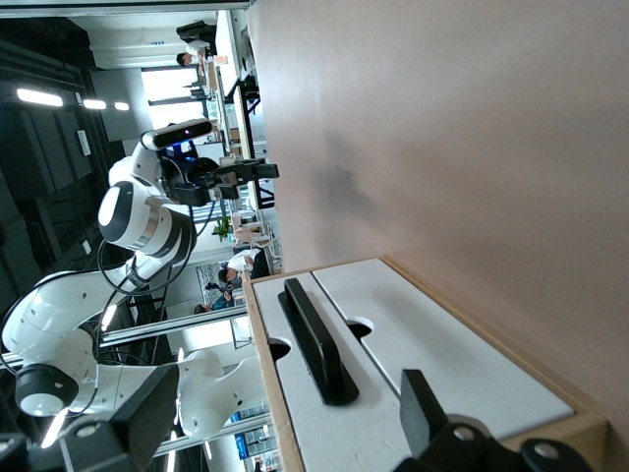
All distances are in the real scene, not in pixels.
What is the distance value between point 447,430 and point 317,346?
207 millimetres

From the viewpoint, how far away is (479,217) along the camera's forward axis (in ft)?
1.10

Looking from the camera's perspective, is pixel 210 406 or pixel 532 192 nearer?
pixel 532 192

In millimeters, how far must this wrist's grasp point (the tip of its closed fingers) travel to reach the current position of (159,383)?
54

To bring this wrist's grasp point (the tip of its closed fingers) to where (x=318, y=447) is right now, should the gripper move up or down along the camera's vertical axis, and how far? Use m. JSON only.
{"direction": "down", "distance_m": 0.075}

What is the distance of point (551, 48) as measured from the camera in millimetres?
236

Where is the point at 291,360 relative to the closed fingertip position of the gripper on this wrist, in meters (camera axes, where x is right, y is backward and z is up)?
(-0.012, -0.177, -0.050)

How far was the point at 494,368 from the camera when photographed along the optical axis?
29.5 centimetres

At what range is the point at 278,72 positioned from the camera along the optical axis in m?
1.01

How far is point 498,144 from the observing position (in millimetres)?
295

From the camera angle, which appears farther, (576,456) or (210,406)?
(210,406)

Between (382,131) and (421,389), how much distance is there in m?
0.41

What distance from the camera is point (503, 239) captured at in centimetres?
31.1

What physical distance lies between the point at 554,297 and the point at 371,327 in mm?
168

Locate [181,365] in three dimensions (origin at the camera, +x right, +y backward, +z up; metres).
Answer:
(-0.311, -0.867, -0.292)

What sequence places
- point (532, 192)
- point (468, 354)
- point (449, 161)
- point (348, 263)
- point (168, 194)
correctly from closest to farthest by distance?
1. point (532, 192)
2. point (468, 354)
3. point (449, 161)
4. point (348, 263)
5. point (168, 194)

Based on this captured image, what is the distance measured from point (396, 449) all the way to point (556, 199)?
0.19 meters

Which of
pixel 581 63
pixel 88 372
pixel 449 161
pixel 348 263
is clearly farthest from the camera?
pixel 88 372

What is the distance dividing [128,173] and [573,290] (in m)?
0.58

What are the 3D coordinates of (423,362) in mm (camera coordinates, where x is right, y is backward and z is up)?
(88, -313, -103)

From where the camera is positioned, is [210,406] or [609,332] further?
[210,406]

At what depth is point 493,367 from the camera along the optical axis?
296 millimetres

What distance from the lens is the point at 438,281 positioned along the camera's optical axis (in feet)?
1.39

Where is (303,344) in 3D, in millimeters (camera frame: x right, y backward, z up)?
(-13, -350, -99)

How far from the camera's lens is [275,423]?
27.1cm

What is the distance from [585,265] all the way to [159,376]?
255 millimetres

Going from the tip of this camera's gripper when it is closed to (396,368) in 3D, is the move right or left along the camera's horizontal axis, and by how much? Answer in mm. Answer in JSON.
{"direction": "right", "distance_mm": 76}
